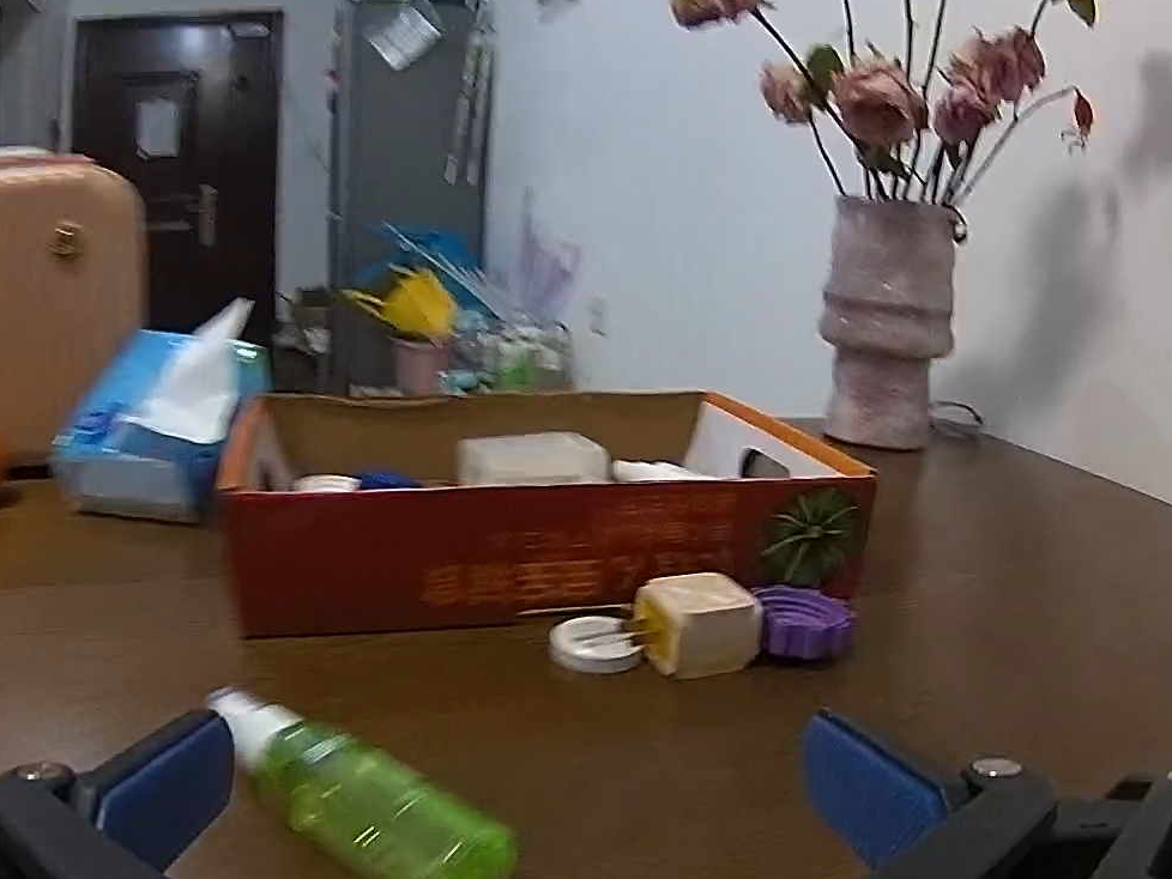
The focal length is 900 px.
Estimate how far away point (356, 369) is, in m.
3.31
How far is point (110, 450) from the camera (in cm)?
51.3
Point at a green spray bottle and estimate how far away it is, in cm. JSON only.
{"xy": [379, 824], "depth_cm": 24.0}
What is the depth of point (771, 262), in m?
1.41
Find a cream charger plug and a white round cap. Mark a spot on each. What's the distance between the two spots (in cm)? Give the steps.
Cream charger plug: pixel (700, 626), depth ~ 37.0 cm
White round cap: pixel (592, 647), depth ~ 38.8 cm
Offset in the image plane ~ 4.6 cm
Depth offset = 38.8 - 37.0 = 1.8 cm
Distance = sqrt(offset in the image plane**2 + depth offset**2) = sqrt(4.6**2 + 1.8**2) = 4.9 cm
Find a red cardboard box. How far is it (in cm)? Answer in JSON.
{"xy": [526, 555], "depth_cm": 41.1}
